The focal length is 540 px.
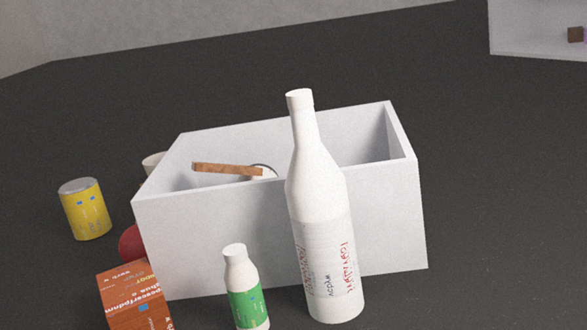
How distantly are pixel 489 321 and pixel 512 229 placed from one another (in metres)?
0.225

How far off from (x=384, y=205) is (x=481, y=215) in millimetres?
234

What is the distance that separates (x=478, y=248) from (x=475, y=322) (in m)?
0.169

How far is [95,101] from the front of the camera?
2.385 metres

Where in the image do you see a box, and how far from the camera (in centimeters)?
[133, 298], 72.0 centimeters

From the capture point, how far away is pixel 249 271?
676 mm

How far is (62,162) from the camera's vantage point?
5.251 feet

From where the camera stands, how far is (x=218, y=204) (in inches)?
29.64

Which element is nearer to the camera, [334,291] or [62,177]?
[334,291]

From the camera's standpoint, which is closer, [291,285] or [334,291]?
[334,291]

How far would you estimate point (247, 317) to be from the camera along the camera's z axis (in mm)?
690

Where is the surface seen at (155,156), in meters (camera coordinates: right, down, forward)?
(-0.297, -0.019, 1.162)

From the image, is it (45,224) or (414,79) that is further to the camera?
(414,79)

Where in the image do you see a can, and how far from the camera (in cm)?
(85,209), 103.6 cm

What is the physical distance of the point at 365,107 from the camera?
988 millimetres

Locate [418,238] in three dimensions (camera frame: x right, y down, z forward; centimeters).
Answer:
(17.7, 10.3, 75.9)

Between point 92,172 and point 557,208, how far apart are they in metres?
1.138

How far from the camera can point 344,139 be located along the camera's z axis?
3.321 feet

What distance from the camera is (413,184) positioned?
0.729m

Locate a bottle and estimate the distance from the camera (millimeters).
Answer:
[244,289], 675 millimeters
